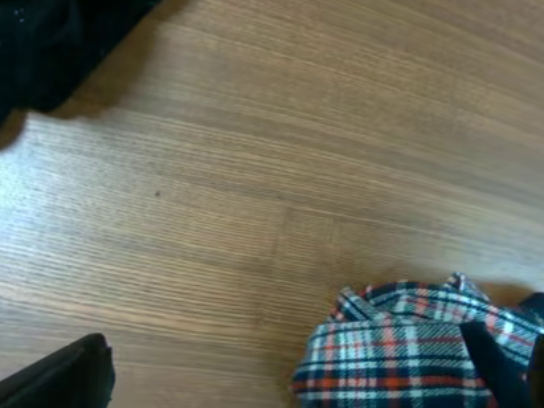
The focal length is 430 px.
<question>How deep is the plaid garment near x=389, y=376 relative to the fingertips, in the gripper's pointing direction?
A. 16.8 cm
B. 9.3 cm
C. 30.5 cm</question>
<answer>B. 9.3 cm</answer>
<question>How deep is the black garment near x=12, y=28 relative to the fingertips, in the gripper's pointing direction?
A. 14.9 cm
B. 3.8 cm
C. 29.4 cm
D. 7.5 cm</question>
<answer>A. 14.9 cm</answer>
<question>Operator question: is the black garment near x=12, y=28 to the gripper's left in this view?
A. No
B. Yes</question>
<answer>B. Yes</answer>
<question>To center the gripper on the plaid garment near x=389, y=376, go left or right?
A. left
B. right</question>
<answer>B. right</answer>
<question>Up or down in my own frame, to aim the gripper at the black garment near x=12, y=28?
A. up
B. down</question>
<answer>A. up</answer>
